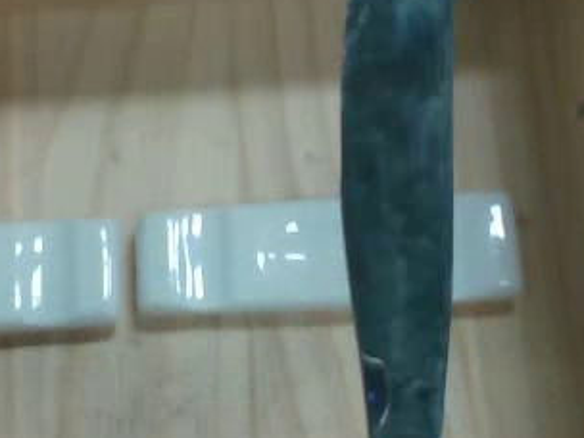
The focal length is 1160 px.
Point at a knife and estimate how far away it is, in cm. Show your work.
Position in the image: (396, 137)
Opposite edges: (343, 212), (450, 213)
Size in the image = √((450 − 343)² + (213 − 212)²) = 107 px
True size ≈ 1.6 cm
Distance = focal length × true size ÷ size in the image = 1160 × 1.6 ÷ 107 = 17.3 cm
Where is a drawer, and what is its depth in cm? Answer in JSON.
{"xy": [133, 8], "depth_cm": 38.3}
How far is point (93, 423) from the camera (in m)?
0.344
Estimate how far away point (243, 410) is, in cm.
34.3
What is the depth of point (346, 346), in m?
0.347
